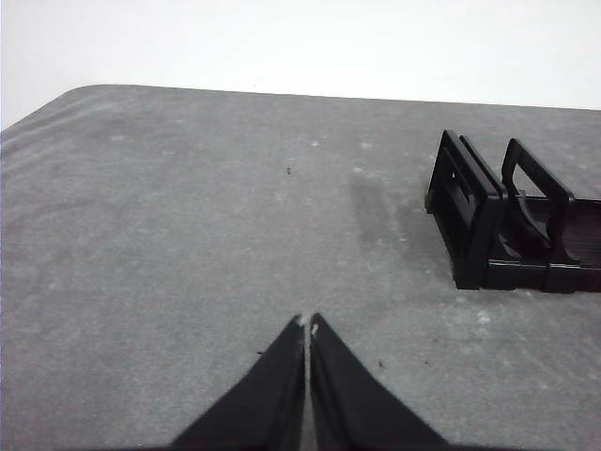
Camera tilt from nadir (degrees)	57
